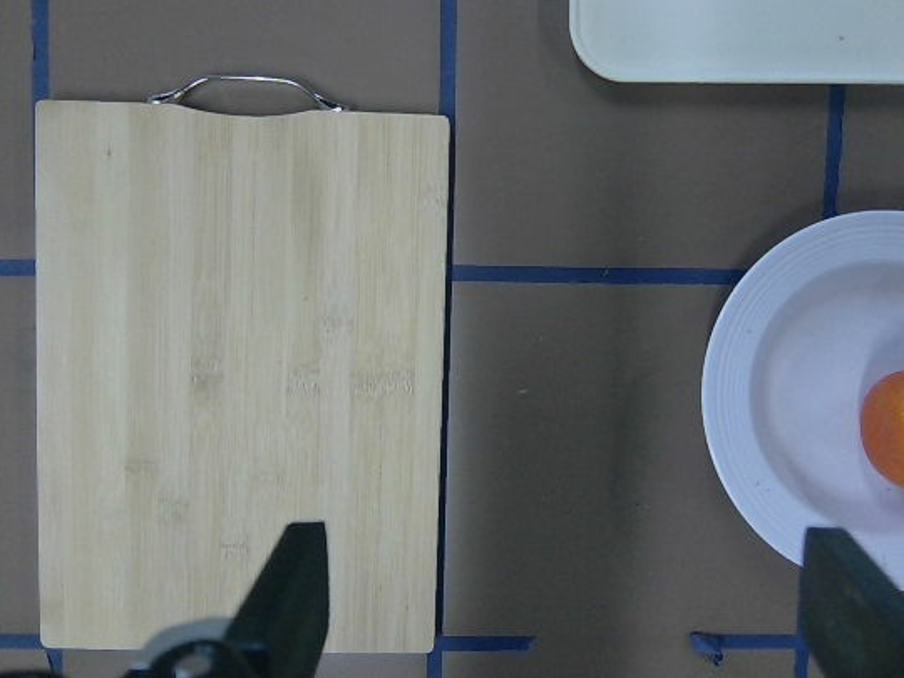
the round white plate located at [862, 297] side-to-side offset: Right: 21.2 cm
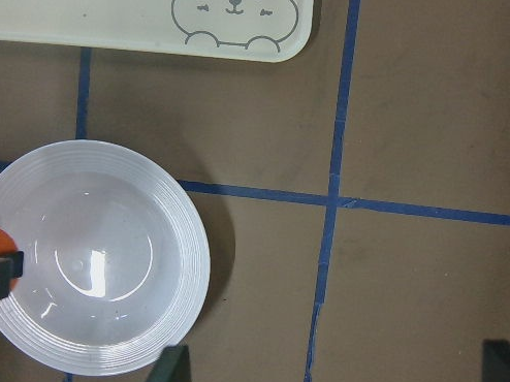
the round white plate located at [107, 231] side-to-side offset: Left: 19.6 cm
